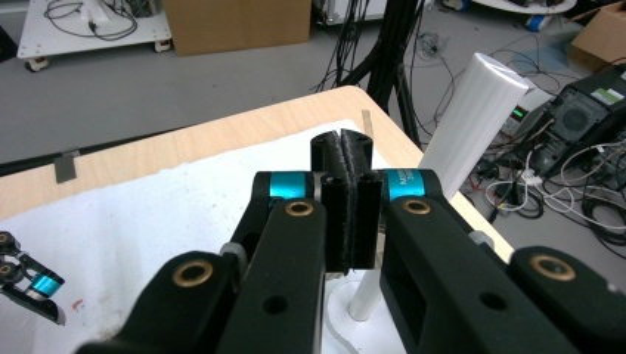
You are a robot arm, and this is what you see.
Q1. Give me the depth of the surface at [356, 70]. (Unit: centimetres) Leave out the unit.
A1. 128.7

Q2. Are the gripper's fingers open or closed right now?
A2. The gripper is closed, with its two fingers pressed together.

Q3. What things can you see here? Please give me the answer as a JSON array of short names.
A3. ["black gripper", "table with light wood edge", "white sheet on the table", "white post", "cables", "cardboard box", "grey floor"]

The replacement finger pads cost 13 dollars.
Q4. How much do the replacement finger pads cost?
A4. 13 dollars

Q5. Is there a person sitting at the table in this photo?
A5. No, nobody is there.

